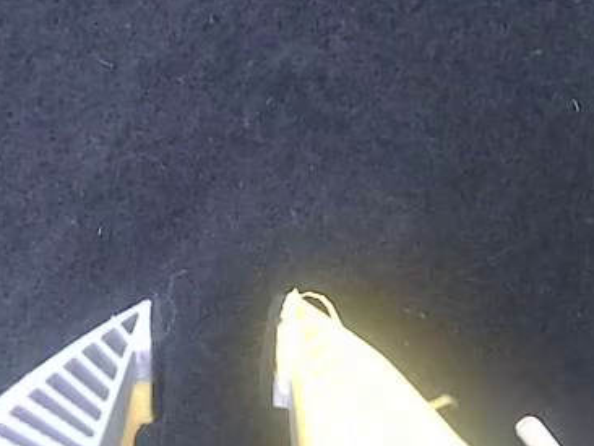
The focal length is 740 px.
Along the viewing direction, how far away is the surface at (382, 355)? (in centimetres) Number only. 16.4
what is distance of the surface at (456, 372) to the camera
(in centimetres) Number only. 16.7
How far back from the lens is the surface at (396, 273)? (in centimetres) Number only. 16.5
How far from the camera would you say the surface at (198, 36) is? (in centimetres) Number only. 15.9
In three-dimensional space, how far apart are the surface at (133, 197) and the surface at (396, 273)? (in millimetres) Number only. 60
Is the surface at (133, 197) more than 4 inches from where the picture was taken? yep
